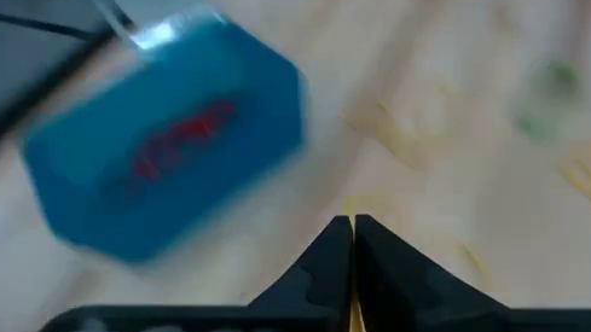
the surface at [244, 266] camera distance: 26.7 centimetres
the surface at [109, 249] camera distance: 24.6 centimetres
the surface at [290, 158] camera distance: 31.0 centimetres
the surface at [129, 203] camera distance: 23.2 centimetres
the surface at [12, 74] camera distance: 230.3 centimetres
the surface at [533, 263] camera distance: 22.0 centimetres
